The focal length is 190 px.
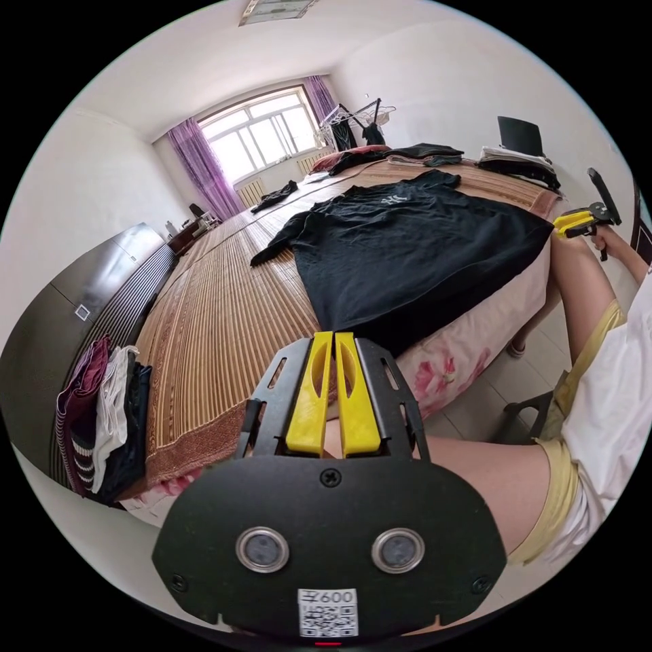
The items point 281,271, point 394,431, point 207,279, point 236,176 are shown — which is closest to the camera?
point 394,431

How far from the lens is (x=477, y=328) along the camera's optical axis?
27.5cm

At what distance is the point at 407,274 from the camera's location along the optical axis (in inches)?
14.17

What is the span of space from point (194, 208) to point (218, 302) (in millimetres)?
5001

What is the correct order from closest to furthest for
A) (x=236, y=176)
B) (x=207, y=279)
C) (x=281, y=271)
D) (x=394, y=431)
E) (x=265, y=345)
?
(x=394, y=431) → (x=265, y=345) → (x=281, y=271) → (x=207, y=279) → (x=236, y=176)

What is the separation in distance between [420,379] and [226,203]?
17.762 feet

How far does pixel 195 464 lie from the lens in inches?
9.40

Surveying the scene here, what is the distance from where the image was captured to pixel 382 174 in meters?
0.951

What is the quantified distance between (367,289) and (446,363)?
203 millimetres

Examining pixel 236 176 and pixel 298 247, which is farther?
pixel 236 176

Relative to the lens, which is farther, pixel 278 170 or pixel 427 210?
pixel 278 170

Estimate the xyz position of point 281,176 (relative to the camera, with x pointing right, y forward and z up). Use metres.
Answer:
(-1.203, 3.781, 3.926)

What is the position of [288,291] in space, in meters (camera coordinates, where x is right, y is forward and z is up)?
(-0.101, 0.458, 0.100)

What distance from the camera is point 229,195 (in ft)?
11.814

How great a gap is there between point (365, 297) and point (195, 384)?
16.54 inches

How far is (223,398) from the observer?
318 mm

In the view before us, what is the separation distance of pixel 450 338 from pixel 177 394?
58.7 centimetres

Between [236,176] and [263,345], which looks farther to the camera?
[236,176]

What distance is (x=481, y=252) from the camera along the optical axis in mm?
332

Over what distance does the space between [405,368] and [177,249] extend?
334.2 cm

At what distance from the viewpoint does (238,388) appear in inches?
12.64

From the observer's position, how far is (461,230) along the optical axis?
39.8cm

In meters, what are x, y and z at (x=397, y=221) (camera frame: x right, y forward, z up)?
(0.211, 0.510, 0.343)
